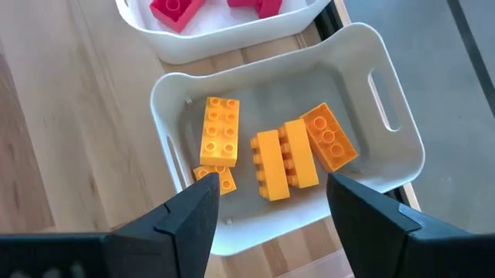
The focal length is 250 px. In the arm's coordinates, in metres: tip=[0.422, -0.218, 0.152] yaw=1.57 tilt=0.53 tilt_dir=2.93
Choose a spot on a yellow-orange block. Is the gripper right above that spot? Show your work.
Yellow-orange block: pixel (336, 153)
Going straight down, the gripper lands at: (243, 180)
Error right in the picture ≈ 0.093 m
Error up in the picture ≈ 0.028 m
Picture right, in the arm's axes = (cos(yaw), sin(yaw)) = (cos(1.57), sin(1.57)) = (0.001, 1.000)
Picture up, in the arm's axes = (-sin(yaw), cos(yaw)) = (-1.000, 0.001)
Move = error right × picture right + error up × picture up = 0.093 × (0.001, 1.000) + 0.028 × (-1.000, 0.001) = (-0.028, 0.093) m
New position = tip + move = (0.422, -0.218) + (-0.028, 0.093) = (0.394, -0.125) m
Length of the move = √((-0.028)² + 0.093²) = 0.097 m
Lined up (within 0.02 m)? 0.097 ≥ 0.02, so no
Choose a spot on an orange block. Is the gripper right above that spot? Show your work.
Orange block: pixel (226, 186)
Going straight down, the gripper lands at: (243, 180)
Error right in the picture ≈ -0.018 m
Error up in the picture ≈ -0.005 m
Picture right, in the arm's axes = (cos(yaw), sin(yaw)) = (cos(1.57), sin(1.57)) = (0.001, 1.000)
Picture up, in the arm's axes = (-sin(yaw), cos(yaw)) = (-1.000, 0.001)
Move = error right × picture right + error up × picture up = -0.018 × (0.001, 1.000) + (-0.005) × (-1.000, 0.001) = (0.005, -0.018) m
New position = tip + move = (0.422, -0.218) + (0.005, -0.018) = (0.427, -0.236) m
Length of the move = √(0.005² + (-0.018)²) = 0.019 m
Lined up (within 0.02 m)? 0.019 < 0.02, so yes
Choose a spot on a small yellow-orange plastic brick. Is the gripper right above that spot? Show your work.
Small yellow-orange plastic brick: pixel (265, 145)
Going straight down, the gripper lands at: (243, 180)
Error right in the picture ≈ 0.017 m
Error up in the picture ≈ 0.033 m
Picture right, in the arm's axes = (cos(yaw), sin(yaw)) = (cos(1.57), sin(1.57)) = (0.001, 1.000)
Picture up, in the arm's axes = (-sin(yaw), cos(yaw)) = (-1.000, 0.001)
Move = error right × picture right + error up × picture up = 0.017 × (0.001, 1.000) + 0.033 × (-1.000, 0.001) = (-0.033, 0.017) m
New position = tip + move = (0.422, -0.218) + (-0.033, 0.017) = (0.389, -0.201) m
Length of the move = √((-0.033)² + 0.017²) = 0.037 m
Lined up (within 0.02 m)? 0.037 ≥ 0.02, so no
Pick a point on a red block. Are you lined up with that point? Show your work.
Red block: pixel (174, 11)
Going straight down, the gripper lands at: (243, 180)
Error right in the picture ≈ -0.074 m
Error up in the picture ≈ 0.165 m
Picture right, in the arm's axes = (cos(yaw), sin(yaw)) = (cos(1.57), sin(1.57)) = (0.001, 1.000)
Picture up, in the arm's axes = (-sin(yaw), cos(yaw)) = (-1.000, 0.001)
Move = error right × picture right + error up × picture up = -0.074 × (0.001, 1.000) + 0.165 × (-1.000, 0.001) = (-0.165, -0.074) m
New position = tip + move = (0.422, -0.218) + (-0.165, -0.074) = (0.257, -0.292) m
Length of the move = √((-0.165)² + (-0.074)²) = 0.181 m
Lined up (within 0.02 m)? 0.181 ≥ 0.02, so no
